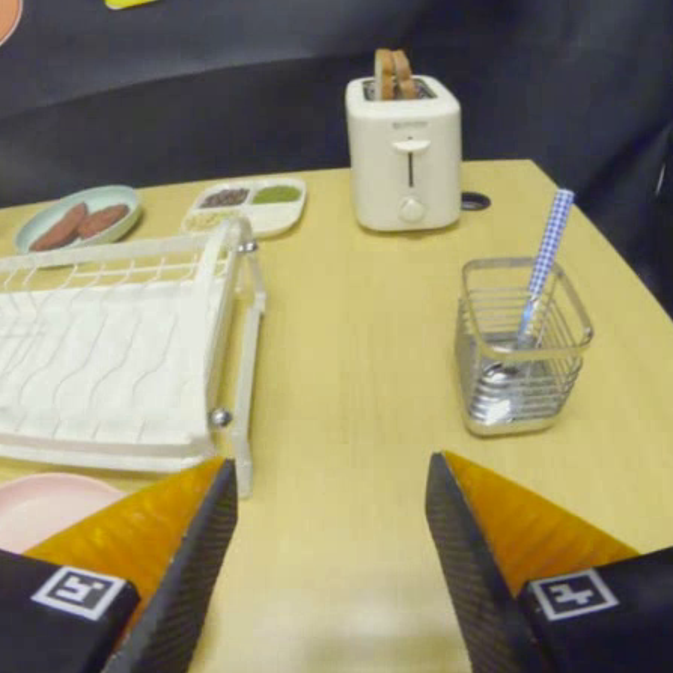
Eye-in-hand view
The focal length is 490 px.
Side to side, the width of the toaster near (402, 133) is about 11.9 cm.
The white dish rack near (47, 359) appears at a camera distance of 39.8 cm.
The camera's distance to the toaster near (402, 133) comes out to 48.1 cm.
